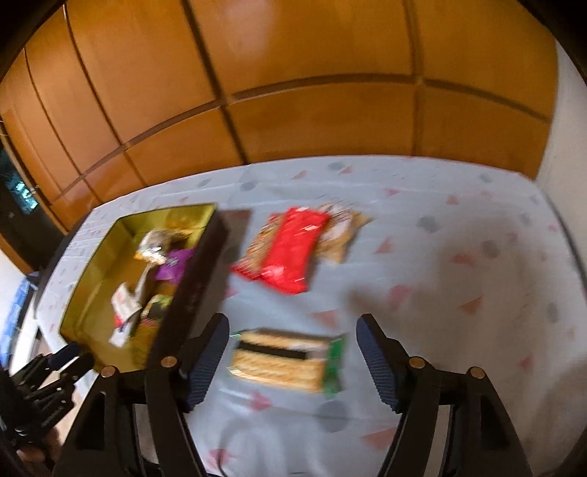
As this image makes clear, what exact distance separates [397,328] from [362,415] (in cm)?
9.2

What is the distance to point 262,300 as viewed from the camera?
0.843ft

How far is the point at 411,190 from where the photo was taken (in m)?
0.317

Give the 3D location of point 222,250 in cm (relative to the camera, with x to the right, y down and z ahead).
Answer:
(-10.1, -0.8, 32.2)

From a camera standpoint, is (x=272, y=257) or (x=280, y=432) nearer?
(x=280, y=432)

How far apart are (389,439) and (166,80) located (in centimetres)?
68.5

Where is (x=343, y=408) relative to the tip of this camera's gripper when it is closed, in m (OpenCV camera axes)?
(0.046, 0.100, 0.036)

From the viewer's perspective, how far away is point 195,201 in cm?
42.6

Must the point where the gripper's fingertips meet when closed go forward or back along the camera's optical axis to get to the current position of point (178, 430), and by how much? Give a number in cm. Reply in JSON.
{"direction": "back", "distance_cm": 8.6}

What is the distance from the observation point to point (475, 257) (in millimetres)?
221

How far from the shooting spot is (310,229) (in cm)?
27.2

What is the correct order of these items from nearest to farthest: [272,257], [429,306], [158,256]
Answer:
[429,306] → [272,257] → [158,256]

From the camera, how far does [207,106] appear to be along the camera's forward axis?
0.390 m

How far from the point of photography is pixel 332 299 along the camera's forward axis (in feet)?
0.784

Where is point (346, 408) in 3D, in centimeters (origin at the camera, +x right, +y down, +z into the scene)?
(5.0, 13.6, 16.5)

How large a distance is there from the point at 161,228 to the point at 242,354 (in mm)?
305

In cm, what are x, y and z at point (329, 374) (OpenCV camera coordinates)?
(3.4, 10.5, 18.0)

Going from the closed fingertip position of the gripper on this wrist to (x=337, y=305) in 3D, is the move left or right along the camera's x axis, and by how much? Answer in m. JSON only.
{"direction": "right", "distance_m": 0.048}

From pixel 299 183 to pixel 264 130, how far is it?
16.2cm

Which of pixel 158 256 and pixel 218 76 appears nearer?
pixel 158 256

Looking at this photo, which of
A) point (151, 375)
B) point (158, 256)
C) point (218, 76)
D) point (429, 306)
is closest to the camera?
point (151, 375)

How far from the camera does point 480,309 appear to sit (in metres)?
0.183

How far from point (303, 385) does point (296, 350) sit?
0.034 metres

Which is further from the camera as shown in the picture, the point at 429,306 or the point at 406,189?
the point at 406,189

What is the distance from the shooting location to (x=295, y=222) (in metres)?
0.287

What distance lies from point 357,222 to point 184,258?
23.4cm

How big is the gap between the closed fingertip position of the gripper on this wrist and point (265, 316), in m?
0.122
